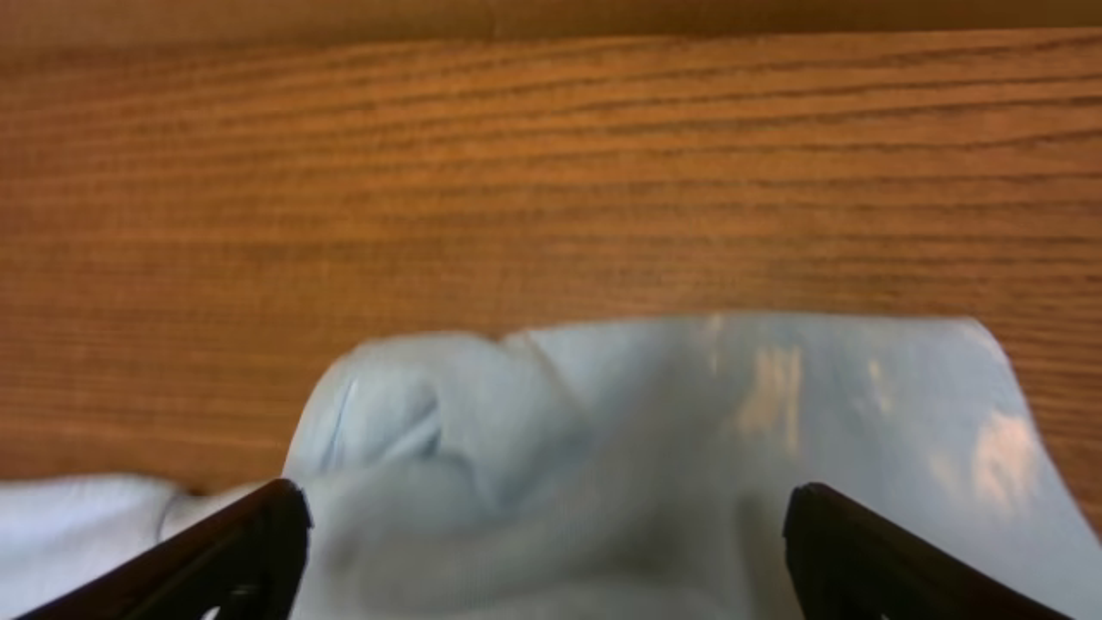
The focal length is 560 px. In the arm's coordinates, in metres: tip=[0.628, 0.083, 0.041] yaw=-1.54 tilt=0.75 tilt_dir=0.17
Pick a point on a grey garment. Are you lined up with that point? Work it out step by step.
Grey garment: at (548, 472)
Going straight down, the gripper lands at: (564, 505)
Gap right in the image ≈ -0.004 m
Gap up in the image ≈ 0.007 m
Image right, in the arm's axes = (cos(yaw), sin(yaw)) = (cos(-1.54), sin(-1.54)) = (0.031, -1.000)
Image up, in the arm's axes = (-sin(yaw), cos(yaw)) = (1.000, 0.031)
Move = gap right × image right + gap up × image up = -0.004 × (0.031, -1.000) + 0.007 × (1.000, 0.031) = (0.007, 0.004) m
Target = tip + move = (0.628, 0.083) + (0.007, 0.004) = (0.635, 0.087) m
Distance to move = √(0.007² + 0.004²) = 0.008 m
Lined up (within 0.02 m)? 0.008 < 0.02, so yes
